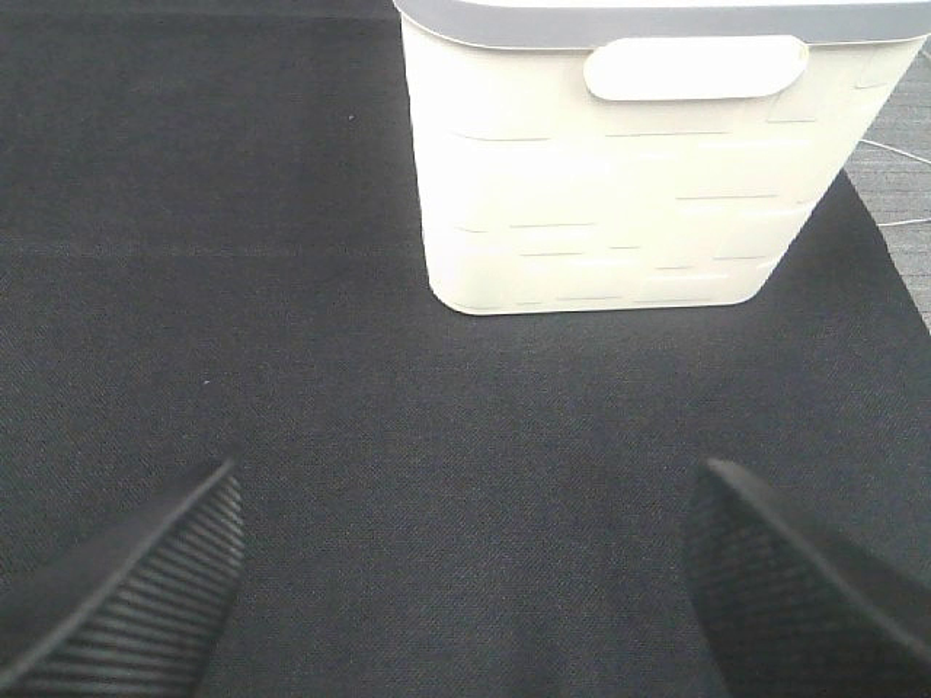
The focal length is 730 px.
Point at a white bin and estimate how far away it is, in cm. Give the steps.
Location: (640, 160)
Edge pixels: (415, 157), (847, 157)
Apparent span = 847 − 415 = 432 px
Physical span ≈ 20.2 cm
Distance = focal length × physical span / apparent span = 730 × 20.2 / 432 = 34.1 cm
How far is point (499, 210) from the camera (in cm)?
35.3
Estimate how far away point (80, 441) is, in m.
0.37
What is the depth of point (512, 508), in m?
0.36
